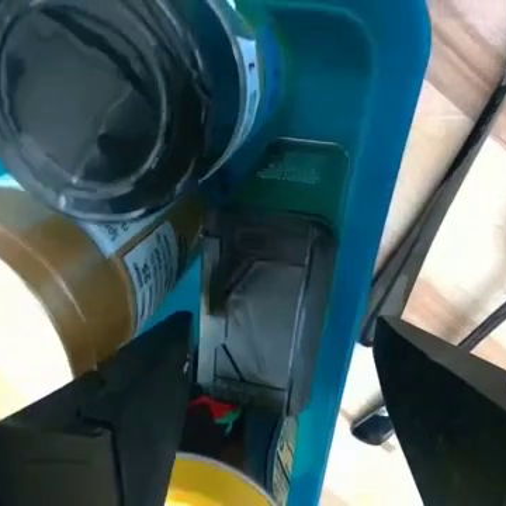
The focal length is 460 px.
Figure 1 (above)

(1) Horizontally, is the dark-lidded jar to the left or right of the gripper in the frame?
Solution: Left.
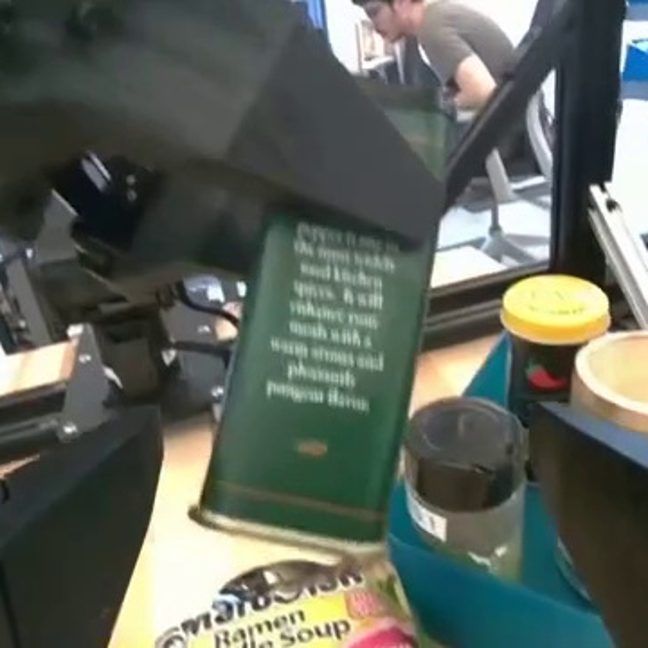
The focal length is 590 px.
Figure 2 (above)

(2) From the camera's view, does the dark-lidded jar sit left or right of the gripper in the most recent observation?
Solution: Right.
